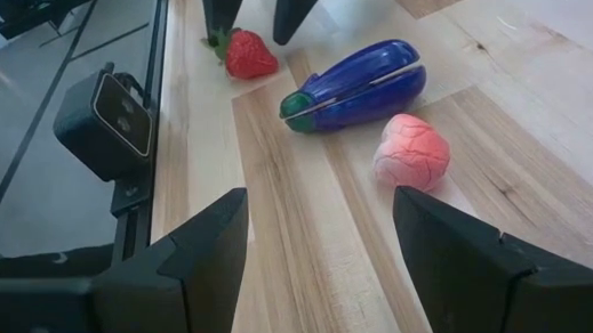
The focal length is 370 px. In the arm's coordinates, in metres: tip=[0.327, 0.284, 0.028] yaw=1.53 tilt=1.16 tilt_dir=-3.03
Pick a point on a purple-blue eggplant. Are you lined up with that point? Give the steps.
Purple-blue eggplant: pixel (368, 88)
Spot straight below the gripper: (354, 267)
Offset right in the picture ≈ 0.020 m
Offset up in the picture ≈ 0.075 m
Picture right, in the arm's axes = (cos(yaw), sin(yaw)) = (cos(1.53), sin(1.53)) = (0.041, 0.999)
Picture up, in the arm's axes = (-sin(yaw), cos(yaw)) = (-0.999, 0.041)
Move = offset right × picture right + offset up × picture up = 0.020 × (0.041, 0.999) + 0.075 × (-0.999, 0.041) = (-0.074, 0.023) m
Target = tip + move = (0.327, 0.284) + (-0.074, 0.023) = (0.253, 0.307) m
Distance to move = √((-0.074)² + 0.023²) = 0.077 m
Lined up (within 0.02 m)? 0.077 ≥ 0.02, so no
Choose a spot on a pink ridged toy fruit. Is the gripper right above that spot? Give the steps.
Pink ridged toy fruit: pixel (414, 151)
Spot straight below the gripper: (354, 267)
Offset right in the picture ≈ 0.031 m
Offset up in the picture ≈ 0.031 m
Picture right, in the arm's axes = (cos(yaw), sin(yaw)) = (cos(1.53), sin(1.53)) = (0.041, 0.999)
Picture up, in the arm's axes = (-sin(yaw), cos(yaw)) = (-0.999, 0.041)
Move = offset right × picture right + offset up × picture up = 0.031 × (0.041, 0.999) + 0.031 × (-0.999, 0.041) = (-0.030, 0.032) m
Target = tip + move = (0.327, 0.284) + (-0.030, 0.032) = (0.297, 0.316) m
Distance to move = √((-0.030)² + 0.032²) = 0.044 m
Lined up (within 0.02 m)? 0.044 ≥ 0.02, so no
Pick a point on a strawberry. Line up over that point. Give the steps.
Strawberry: pixel (241, 49)
Spot straight below the gripper: (354, 267)
Offset right in the picture ≈ -0.054 m
Offset up in the picture ≈ 0.150 m
Picture right, in the arm's axes = (cos(yaw), sin(yaw)) = (cos(1.53), sin(1.53)) = (0.041, 0.999)
Picture up, in the arm's axes = (-sin(yaw), cos(yaw)) = (-0.999, 0.041)
Move = offset right × picture right + offset up × picture up = -0.054 × (0.041, 0.999) + 0.150 × (-0.999, 0.041) = (-0.152, -0.048) m
Target = tip + move = (0.327, 0.284) + (-0.152, -0.048) = (0.175, 0.236) m
Distance to move = √((-0.152)² + (-0.048)²) = 0.159 m
Lined up to begin with (within 0.02 m)? 0.159 ≥ 0.02, so no
